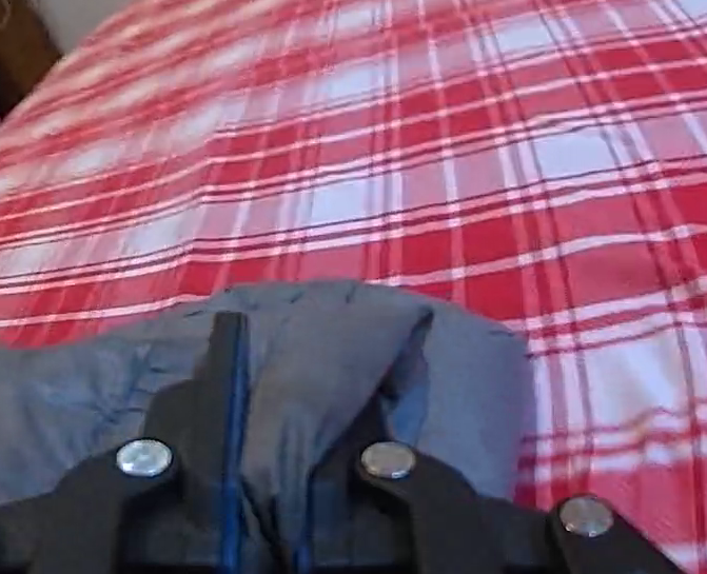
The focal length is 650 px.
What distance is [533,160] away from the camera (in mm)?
380

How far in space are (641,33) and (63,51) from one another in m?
2.470

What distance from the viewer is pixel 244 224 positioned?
0.453m

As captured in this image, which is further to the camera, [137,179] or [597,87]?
[137,179]

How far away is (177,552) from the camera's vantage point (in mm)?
74

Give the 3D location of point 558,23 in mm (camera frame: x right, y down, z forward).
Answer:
(175, -207, 481)

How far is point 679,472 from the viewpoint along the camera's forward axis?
8.45 inches

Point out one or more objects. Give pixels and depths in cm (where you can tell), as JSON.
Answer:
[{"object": "bed", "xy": [647, 106], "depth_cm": 36.7}, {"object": "grey padded jacket", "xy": [25, 433]}]

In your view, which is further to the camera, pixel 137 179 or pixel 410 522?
pixel 137 179

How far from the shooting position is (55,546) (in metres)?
0.065

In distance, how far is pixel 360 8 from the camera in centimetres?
68.2

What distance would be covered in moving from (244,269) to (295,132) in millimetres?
161

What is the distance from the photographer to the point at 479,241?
353 millimetres

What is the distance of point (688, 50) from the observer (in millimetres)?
392

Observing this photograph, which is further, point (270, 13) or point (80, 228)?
point (270, 13)

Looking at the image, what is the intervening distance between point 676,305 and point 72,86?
0.967m

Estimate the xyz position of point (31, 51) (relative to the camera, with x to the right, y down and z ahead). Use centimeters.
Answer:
(-123.0, -88.1, 213.6)

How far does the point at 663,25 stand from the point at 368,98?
250 mm
